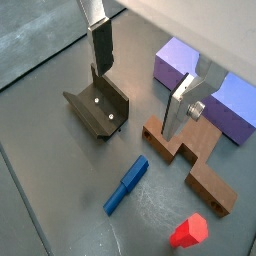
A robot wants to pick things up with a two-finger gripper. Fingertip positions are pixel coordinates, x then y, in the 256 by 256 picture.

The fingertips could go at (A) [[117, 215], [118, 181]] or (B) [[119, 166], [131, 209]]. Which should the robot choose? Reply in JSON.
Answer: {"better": "B", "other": "slips"}

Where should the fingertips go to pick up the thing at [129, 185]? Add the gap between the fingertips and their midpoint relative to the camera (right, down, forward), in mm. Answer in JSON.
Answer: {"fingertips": [[118, 175], [134, 197]], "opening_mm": 43, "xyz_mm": [2, 79, 284]}

